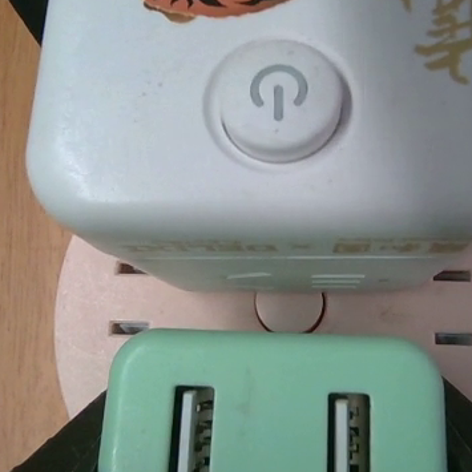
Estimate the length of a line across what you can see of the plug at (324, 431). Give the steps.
Actual size ≈ 3.9 cm
Endpoints: (103, 431), (444, 431)
Size in pixels = 444 - 103 = 341 px
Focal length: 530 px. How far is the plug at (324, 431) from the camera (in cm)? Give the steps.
Depth = focal length * actual size / size in pixels = 530 * 3.9 / 341 = 6.1 cm
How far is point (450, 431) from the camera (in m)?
0.067
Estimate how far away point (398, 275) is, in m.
0.084
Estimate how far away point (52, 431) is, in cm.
13.4
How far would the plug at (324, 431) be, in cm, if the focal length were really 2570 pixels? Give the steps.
Depth = focal length * actual size / size in pixels = 2570 * 3.9 / 341 = 29.4 cm
